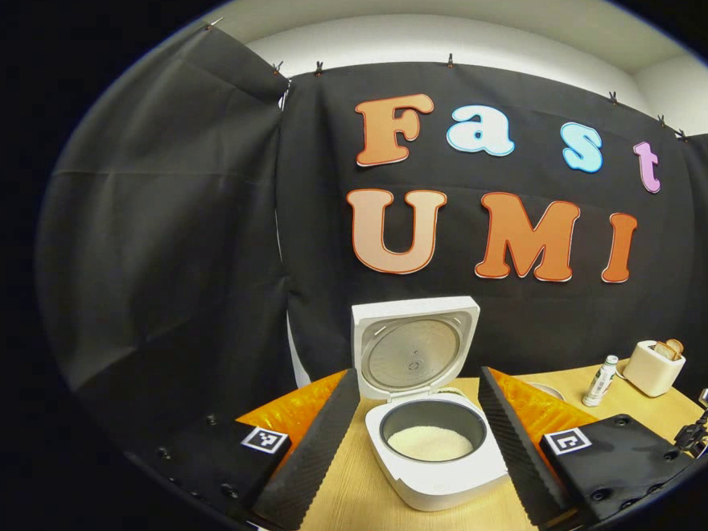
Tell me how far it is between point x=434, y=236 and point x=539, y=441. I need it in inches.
About 29.3 in apart.

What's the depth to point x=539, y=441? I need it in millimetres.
It's 54 mm away.

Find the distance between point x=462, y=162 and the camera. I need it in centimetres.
Depth: 69.0 cm.

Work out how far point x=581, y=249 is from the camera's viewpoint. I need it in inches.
Approximately 23.2 in.

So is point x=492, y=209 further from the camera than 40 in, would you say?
No.

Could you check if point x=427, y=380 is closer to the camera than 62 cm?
Yes.

